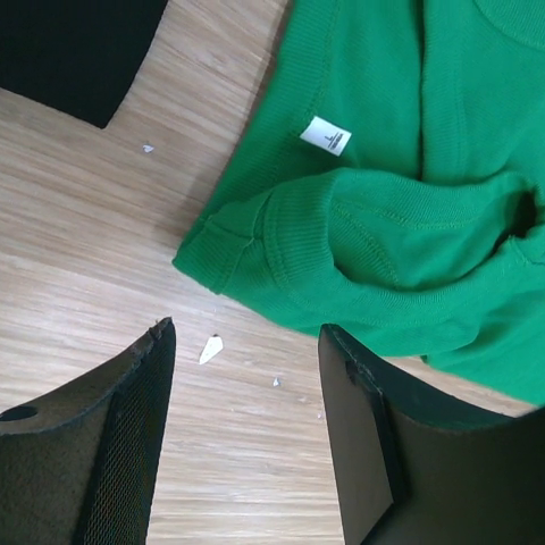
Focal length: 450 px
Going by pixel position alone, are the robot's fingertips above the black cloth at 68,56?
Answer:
no
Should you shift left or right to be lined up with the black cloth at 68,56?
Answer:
left
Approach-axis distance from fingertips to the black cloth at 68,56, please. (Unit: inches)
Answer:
2.4in
